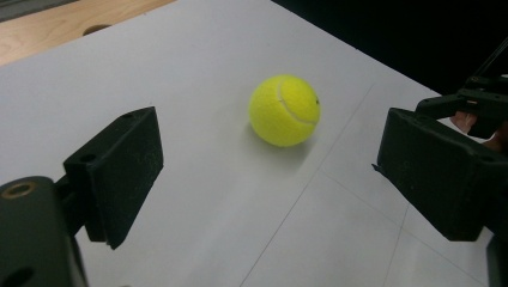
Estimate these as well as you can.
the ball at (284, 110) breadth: 6.4 cm
